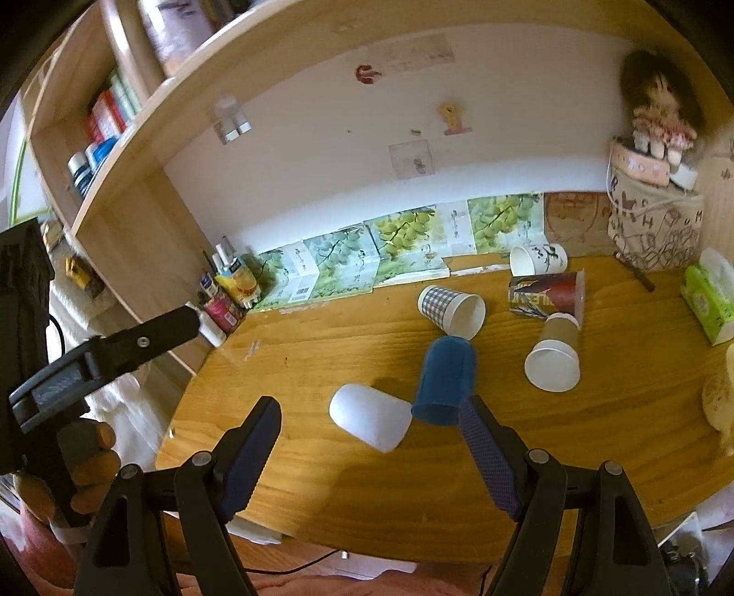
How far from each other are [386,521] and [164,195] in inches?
30.61

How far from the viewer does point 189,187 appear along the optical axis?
523 mm

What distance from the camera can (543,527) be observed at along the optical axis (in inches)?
1.78

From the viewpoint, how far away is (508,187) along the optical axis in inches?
17.10

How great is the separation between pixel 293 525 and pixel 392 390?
231 mm

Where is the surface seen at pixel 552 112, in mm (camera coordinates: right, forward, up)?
(307, 302, 358)

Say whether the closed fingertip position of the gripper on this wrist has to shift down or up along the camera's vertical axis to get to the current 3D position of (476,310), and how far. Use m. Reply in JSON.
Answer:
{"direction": "up", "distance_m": 0.056}

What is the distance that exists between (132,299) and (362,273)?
1.682 ft

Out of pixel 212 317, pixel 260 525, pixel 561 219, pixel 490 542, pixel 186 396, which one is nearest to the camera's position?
pixel 490 542

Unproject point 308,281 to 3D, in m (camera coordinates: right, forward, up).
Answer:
(-0.149, 0.661, 0.101)

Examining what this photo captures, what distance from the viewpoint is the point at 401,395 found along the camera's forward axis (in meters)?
0.373

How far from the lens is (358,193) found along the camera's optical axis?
0.507m

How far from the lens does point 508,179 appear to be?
1.391 ft

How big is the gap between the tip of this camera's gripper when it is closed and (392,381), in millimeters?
270

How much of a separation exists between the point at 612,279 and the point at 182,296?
2.910ft

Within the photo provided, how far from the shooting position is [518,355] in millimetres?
346

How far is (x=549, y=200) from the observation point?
427mm

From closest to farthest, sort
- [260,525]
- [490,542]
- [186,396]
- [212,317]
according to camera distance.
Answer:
[490,542] → [260,525] → [186,396] → [212,317]

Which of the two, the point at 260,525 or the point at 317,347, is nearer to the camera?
the point at 260,525

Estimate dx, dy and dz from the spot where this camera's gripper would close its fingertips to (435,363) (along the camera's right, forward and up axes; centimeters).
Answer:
(7.4, 19.3, -1.0)

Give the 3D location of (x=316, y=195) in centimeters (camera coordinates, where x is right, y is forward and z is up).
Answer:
(-11.1, 52.3, 25.8)

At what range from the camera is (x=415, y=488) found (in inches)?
11.00

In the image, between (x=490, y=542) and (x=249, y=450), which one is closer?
(x=249, y=450)

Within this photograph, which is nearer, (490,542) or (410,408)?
(490,542)

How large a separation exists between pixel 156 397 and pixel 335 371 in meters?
0.488

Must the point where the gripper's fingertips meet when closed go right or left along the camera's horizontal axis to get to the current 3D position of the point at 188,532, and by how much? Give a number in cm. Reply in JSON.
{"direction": "left", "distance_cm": 4.5}

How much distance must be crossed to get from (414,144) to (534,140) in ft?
0.708
